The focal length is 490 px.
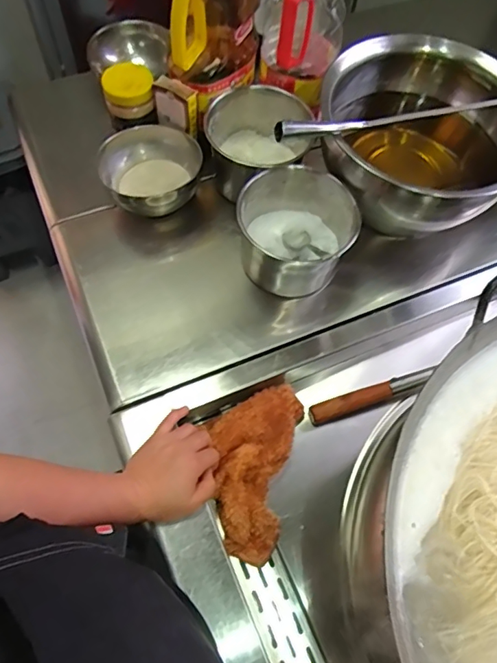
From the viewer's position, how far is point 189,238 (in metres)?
0.709

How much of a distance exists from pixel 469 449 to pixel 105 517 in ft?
1.143

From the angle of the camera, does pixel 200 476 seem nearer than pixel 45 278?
Yes

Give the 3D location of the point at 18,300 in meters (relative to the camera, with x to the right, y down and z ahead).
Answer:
(-0.645, -0.086, 1.383)

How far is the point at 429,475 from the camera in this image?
44.2cm

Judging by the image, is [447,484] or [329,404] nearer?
[447,484]

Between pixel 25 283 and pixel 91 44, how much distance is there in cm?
81.2

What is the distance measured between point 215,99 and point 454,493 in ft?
1.873

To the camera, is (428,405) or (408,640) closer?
(408,640)

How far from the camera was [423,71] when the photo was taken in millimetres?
660

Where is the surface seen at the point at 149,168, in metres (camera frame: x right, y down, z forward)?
(-0.146, -0.242, 0.730)

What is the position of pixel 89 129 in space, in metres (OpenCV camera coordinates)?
(-0.282, -0.359, 0.874)

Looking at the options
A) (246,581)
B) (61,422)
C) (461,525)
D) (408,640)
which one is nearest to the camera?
(408,640)

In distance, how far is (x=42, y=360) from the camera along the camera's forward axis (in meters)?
1.365

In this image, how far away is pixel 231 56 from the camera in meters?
0.661

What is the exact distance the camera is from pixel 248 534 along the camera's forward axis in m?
0.566

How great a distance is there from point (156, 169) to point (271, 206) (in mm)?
186

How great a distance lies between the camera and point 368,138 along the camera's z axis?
740 mm

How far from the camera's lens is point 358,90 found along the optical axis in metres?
0.701

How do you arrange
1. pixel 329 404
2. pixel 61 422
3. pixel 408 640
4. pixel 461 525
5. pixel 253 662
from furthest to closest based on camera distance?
pixel 61 422, pixel 329 404, pixel 253 662, pixel 461 525, pixel 408 640

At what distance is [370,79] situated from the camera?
0.689 meters

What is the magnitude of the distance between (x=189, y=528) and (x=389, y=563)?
220 mm

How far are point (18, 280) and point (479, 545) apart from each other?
1.362m
